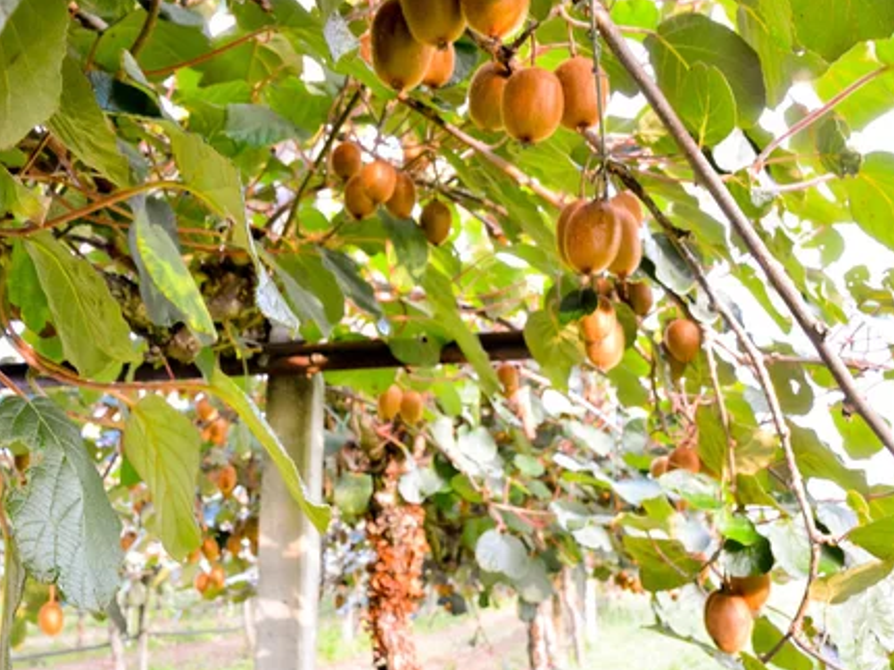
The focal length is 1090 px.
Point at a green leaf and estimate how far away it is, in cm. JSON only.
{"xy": [61, 505], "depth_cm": 62.8}
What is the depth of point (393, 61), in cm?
76.3
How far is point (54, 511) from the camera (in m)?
0.622
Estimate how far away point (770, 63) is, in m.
0.859
